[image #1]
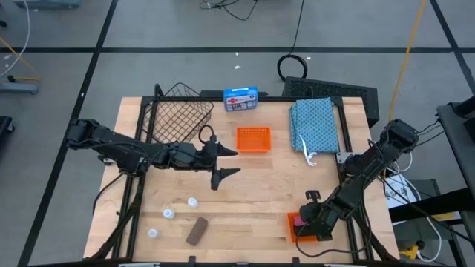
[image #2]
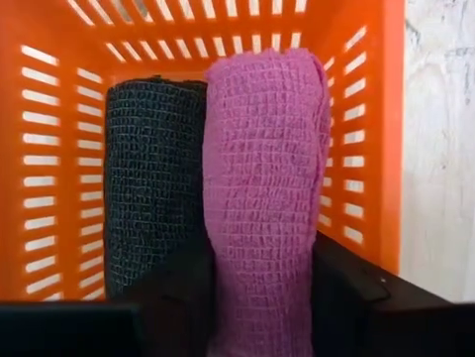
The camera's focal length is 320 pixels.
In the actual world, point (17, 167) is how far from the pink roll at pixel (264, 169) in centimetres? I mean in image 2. 7.3 centimeters.
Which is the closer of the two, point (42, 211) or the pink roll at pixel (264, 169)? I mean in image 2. The pink roll at pixel (264, 169).
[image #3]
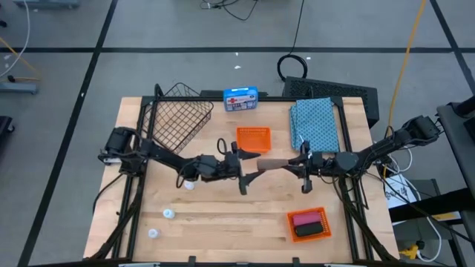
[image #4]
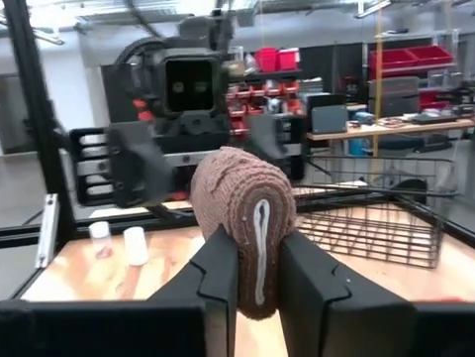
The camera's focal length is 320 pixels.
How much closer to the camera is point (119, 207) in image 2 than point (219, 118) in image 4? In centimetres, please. 15.8 centimeters.
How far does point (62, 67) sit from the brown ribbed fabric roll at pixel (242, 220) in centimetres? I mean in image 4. 552.2 centimeters.
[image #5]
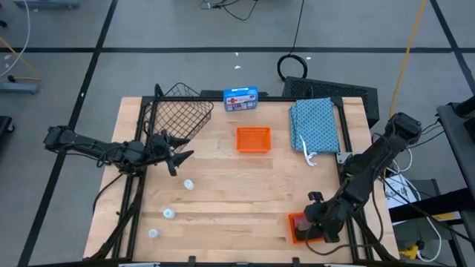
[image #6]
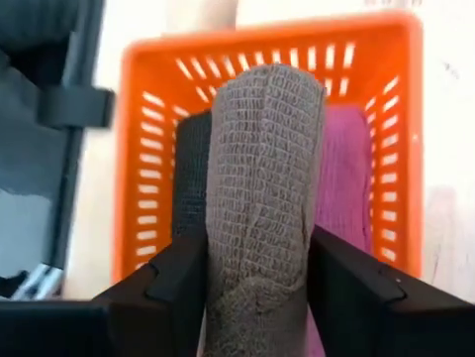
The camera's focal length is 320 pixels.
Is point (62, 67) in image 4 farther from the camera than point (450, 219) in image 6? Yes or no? Yes.
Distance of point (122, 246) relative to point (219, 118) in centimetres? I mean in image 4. 46.5 centimeters.
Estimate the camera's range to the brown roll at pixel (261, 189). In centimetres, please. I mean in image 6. 8.0 centimeters.
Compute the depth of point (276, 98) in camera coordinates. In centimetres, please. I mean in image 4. 229.8 centimeters.
